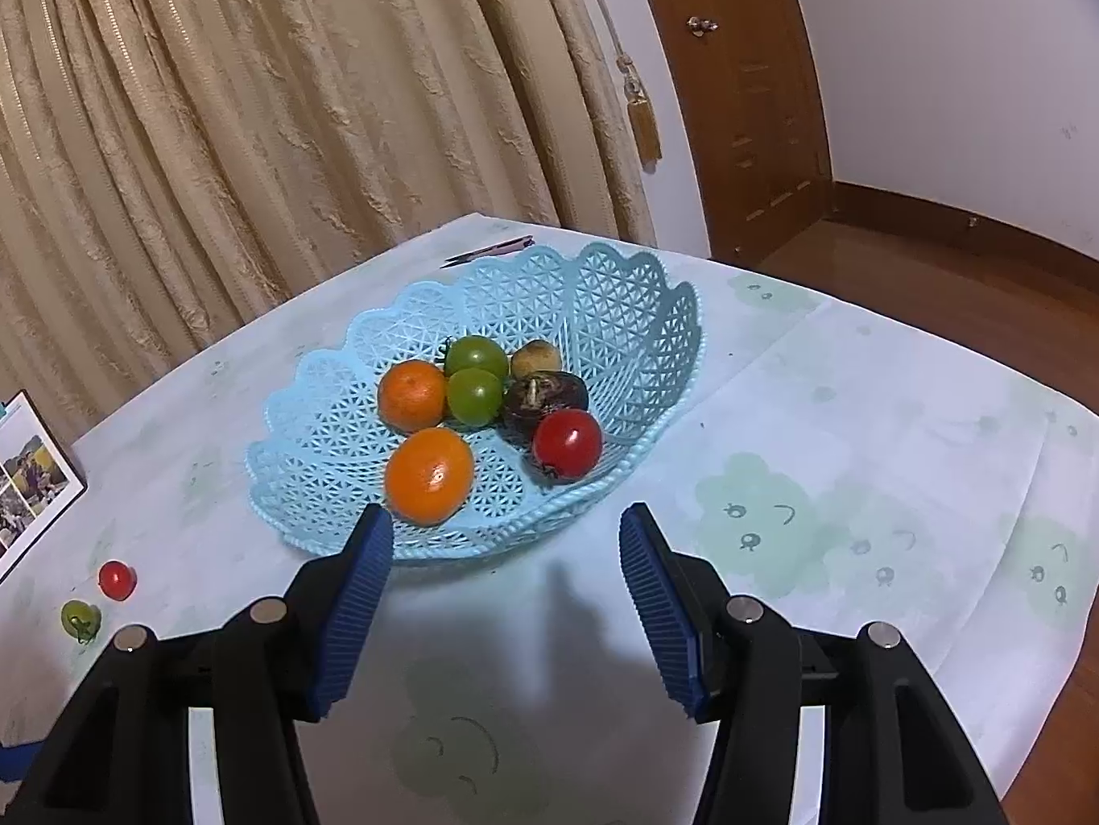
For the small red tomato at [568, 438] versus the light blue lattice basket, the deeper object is the light blue lattice basket.
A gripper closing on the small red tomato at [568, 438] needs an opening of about 29mm.
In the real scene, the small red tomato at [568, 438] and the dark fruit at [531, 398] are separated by 32mm, point to point.
